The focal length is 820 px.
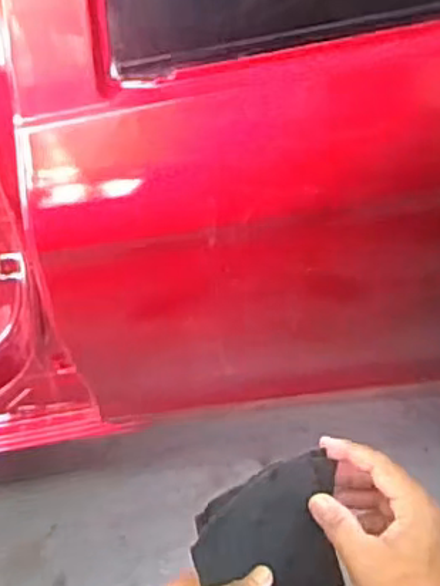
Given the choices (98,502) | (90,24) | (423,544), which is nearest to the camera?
(423,544)

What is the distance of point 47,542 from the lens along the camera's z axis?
5.233ft

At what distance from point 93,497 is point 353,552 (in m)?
1.188

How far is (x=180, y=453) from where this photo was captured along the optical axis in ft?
5.575

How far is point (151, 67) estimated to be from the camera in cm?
75.1

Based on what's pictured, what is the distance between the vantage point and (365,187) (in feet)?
5.929

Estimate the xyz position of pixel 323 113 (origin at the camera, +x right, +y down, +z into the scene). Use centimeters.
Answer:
(20.5, -35.4, 163.6)

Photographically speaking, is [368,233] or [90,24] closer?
[90,24]

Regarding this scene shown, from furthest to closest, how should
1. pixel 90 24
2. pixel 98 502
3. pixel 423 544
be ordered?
pixel 98 502
pixel 90 24
pixel 423 544

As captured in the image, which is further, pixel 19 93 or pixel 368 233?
pixel 368 233

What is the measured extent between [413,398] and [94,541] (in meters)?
0.696

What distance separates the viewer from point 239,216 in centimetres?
166.2

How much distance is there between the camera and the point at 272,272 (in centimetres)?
173.0

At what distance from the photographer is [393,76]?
1.717 metres

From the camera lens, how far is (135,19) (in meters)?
0.709

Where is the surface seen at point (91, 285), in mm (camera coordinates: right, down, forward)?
(-252, -14, 1610)

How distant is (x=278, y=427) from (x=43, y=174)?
70.7cm

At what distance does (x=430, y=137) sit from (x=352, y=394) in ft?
1.881

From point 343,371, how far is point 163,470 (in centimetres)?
46.2

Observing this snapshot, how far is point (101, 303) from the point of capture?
1.634m

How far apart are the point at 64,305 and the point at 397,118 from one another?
2.665 ft

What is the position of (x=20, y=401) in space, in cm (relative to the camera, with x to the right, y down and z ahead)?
(-32.5, 17.8, 132.2)
